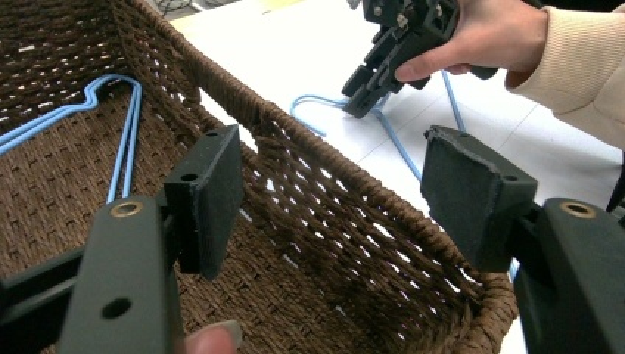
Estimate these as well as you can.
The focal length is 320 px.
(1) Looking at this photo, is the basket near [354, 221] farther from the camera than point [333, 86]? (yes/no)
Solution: no
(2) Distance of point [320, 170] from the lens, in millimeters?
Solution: 169 millimeters
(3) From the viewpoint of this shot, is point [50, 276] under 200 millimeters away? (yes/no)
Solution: yes
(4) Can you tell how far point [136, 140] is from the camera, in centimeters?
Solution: 30 centimeters
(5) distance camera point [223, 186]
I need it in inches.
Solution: 4 inches
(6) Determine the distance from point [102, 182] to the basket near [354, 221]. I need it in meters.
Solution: 0.22 meters
